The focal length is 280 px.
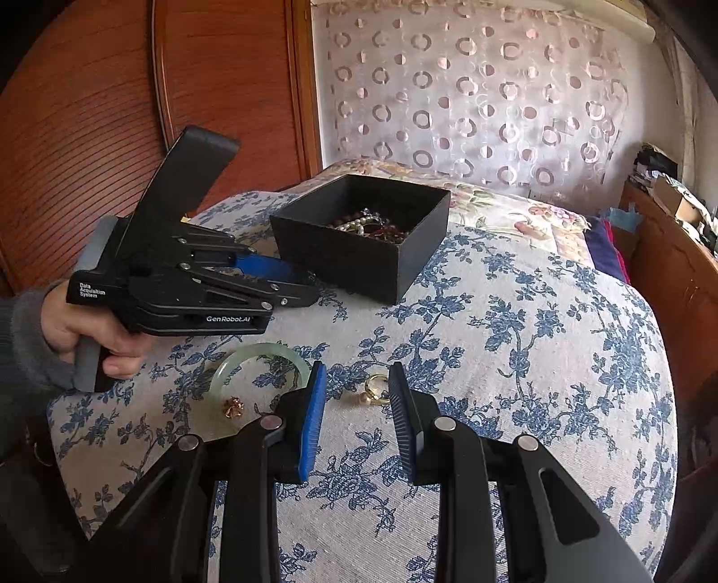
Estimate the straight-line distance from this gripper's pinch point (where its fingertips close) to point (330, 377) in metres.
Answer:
0.05

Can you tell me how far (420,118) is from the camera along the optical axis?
5.518 ft

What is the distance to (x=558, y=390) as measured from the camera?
5.79 inches

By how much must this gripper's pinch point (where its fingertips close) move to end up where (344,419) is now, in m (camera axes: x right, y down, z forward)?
(-0.009, 0.032, 0.023)

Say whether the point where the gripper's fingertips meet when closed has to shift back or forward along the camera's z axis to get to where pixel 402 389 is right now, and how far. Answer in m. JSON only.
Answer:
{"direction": "back", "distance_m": 0.032}

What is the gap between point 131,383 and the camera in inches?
6.64

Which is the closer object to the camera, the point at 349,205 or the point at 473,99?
the point at 349,205

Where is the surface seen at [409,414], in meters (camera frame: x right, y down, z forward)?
(0.017, 0.036, 0.084)

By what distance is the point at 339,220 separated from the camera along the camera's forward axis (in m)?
0.32

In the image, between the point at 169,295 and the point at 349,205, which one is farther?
the point at 349,205

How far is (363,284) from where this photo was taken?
22.0 centimetres

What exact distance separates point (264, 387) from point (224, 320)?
0.06m

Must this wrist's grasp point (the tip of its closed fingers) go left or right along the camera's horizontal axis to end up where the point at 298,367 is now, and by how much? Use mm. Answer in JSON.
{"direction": "left", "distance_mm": 41}

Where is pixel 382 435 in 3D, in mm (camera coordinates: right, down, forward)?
(14, 75, 143)

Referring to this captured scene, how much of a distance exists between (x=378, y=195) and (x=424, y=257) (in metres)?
0.11

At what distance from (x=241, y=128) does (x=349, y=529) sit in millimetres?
1243

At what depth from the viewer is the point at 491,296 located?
22.0 cm

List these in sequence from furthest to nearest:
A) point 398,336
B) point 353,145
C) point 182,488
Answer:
point 353,145 > point 398,336 > point 182,488

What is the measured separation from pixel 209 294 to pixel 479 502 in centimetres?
14.9

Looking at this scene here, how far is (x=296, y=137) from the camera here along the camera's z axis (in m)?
1.20

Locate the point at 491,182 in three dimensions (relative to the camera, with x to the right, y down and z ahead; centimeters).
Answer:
(100.0, -89.8, 175.9)

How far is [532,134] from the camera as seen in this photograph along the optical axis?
1357 mm

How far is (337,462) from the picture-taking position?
133 millimetres

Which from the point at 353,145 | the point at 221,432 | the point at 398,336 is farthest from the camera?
the point at 353,145

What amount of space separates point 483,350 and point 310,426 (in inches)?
5.80

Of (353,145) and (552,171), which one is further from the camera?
(353,145)

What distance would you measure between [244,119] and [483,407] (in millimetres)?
1242
